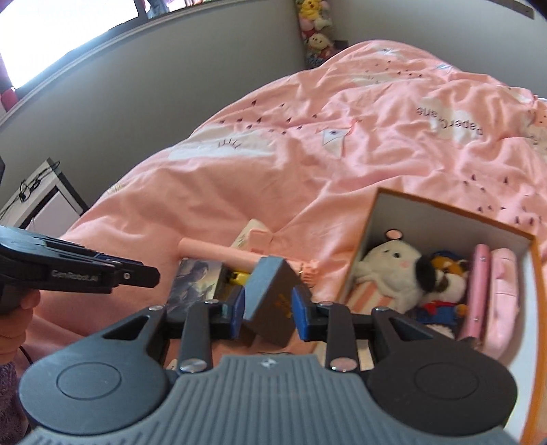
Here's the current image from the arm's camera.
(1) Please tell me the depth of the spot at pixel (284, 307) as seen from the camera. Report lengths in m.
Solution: 0.262
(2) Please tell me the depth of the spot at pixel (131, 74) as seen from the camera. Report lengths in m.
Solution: 0.999
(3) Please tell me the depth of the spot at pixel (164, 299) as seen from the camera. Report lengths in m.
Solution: 0.289
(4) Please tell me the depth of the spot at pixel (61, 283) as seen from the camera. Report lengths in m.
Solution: 0.112
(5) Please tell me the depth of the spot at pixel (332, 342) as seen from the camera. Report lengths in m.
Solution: 0.068
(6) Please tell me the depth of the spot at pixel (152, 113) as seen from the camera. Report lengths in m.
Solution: 1.201
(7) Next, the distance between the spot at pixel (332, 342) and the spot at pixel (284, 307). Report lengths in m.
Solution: 0.199
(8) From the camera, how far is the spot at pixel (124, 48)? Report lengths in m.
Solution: 0.891
